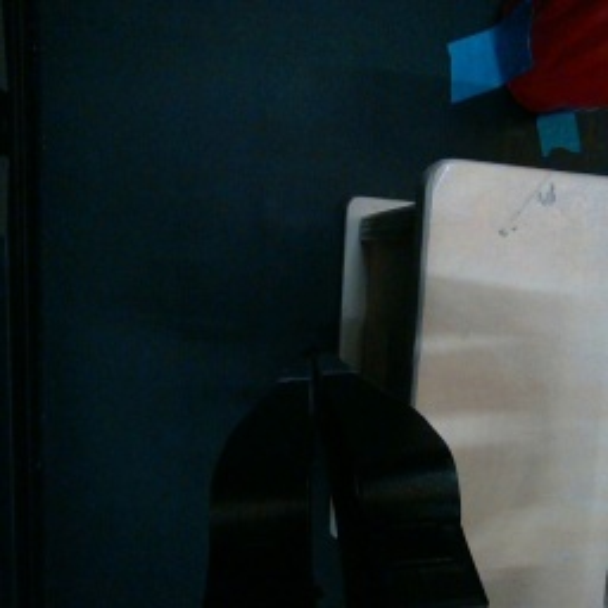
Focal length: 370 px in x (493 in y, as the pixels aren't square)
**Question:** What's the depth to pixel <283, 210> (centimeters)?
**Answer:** Depth: 21 centimeters.

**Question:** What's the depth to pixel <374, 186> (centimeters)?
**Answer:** Depth: 21 centimeters.

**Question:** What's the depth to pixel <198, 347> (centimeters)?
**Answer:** Depth: 22 centimeters.

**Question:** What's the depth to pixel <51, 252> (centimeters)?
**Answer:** Depth: 20 centimeters.

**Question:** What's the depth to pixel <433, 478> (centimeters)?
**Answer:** Depth: 7 centimeters.

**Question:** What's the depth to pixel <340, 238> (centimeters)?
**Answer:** Depth: 22 centimeters.

